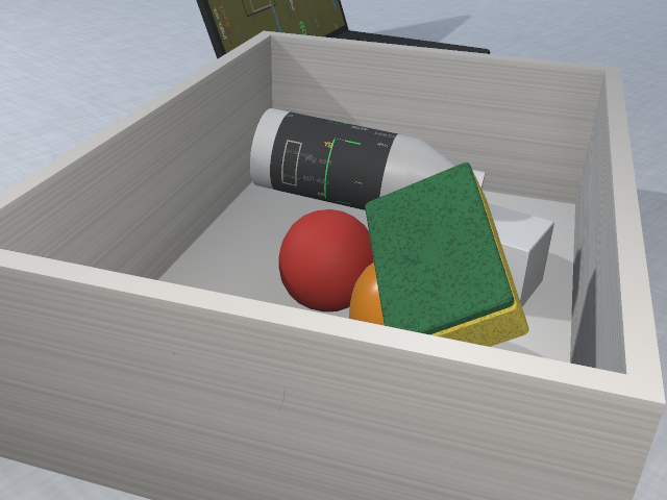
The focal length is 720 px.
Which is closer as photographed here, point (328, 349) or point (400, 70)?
point (328, 349)

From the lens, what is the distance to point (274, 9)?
0.907 meters

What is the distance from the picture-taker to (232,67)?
0.557m

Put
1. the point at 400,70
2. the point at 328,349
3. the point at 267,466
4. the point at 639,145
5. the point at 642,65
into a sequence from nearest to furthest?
the point at 328,349 → the point at 267,466 → the point at 400,70 → the point at 639,145 → the point at 642,65

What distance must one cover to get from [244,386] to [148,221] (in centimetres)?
21.8

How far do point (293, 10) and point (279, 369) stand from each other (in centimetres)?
76.4

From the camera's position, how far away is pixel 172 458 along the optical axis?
1.053ft

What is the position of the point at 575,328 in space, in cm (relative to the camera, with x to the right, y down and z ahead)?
(14.7, 4.8, 43.3)

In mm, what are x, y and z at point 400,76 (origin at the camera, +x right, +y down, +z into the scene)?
(57, -147, 605)

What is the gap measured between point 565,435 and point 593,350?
0.323 ft

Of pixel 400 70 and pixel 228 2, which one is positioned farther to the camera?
pixel 228 2

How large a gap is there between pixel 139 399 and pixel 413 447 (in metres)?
0.120

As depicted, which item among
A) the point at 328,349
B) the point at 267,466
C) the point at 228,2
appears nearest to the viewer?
the point at 328,349

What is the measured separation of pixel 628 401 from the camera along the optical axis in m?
0.235

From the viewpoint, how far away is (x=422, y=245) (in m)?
0.354

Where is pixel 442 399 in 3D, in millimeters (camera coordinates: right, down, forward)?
(39, 54, 258)

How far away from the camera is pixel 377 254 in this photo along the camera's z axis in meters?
0.364

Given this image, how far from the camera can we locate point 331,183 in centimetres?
48.8

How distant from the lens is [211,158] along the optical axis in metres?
0.547

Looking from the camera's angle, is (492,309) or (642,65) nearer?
(492,309)

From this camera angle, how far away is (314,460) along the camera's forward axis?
0.965ft

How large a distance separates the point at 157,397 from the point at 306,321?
83mm

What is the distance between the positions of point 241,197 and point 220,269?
11.5cm
